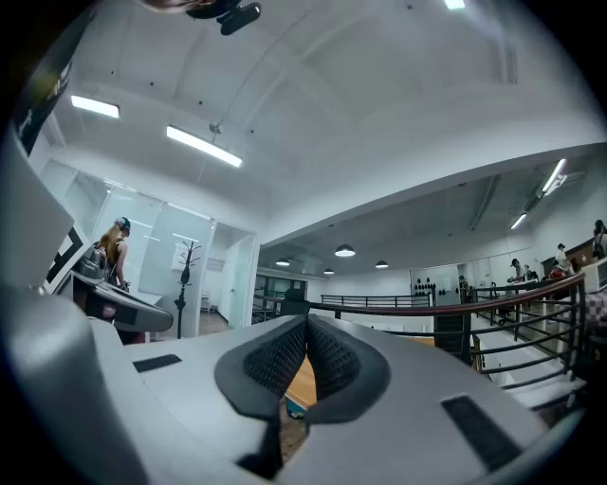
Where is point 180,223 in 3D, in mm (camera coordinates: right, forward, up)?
(-2733, 2511, 471)

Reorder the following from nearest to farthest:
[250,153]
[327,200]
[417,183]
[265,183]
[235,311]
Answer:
[417,183] < [327,200] < [250,153] < [235,311] < [265,183]

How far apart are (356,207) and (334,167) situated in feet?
3.59

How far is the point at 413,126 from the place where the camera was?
1436 mm

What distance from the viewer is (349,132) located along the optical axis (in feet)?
7.82

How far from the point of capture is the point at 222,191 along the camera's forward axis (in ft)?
10.70

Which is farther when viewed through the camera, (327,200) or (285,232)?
(285,232)

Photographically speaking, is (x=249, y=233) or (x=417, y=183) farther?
(x=249, y=233)

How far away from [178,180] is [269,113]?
2.59 meters

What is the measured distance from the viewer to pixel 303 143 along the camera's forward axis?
273.3 centimetres

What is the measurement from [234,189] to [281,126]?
2008 millimetres

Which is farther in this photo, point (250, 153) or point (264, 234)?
point (264, 234)

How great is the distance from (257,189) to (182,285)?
121.08 inches

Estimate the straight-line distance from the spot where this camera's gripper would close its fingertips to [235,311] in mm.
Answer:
4153

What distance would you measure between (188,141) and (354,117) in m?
2.88

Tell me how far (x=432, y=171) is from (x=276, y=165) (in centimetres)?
319.4

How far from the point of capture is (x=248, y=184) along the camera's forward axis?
373.3 centimetres

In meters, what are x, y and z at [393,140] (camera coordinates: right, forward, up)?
(1.257, 1.666, 1.534)

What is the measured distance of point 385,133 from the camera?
1.79 metres

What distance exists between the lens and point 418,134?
4.524 feet

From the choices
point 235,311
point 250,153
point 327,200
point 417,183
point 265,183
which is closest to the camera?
point 417,183

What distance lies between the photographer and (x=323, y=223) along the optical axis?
238.5 centimetres

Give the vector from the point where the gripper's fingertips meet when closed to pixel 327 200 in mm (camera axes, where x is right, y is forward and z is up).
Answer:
(344, 2232, 797)

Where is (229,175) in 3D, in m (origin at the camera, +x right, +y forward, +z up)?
(-2.061, 3.362, 1.844)

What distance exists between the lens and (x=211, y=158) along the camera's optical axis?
276.2cm

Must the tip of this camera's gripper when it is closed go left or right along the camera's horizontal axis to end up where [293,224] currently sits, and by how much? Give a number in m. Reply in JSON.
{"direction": "left", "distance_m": 0.273}

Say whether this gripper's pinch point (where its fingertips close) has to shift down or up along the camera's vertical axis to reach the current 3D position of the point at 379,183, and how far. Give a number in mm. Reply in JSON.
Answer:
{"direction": "up", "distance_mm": 862}
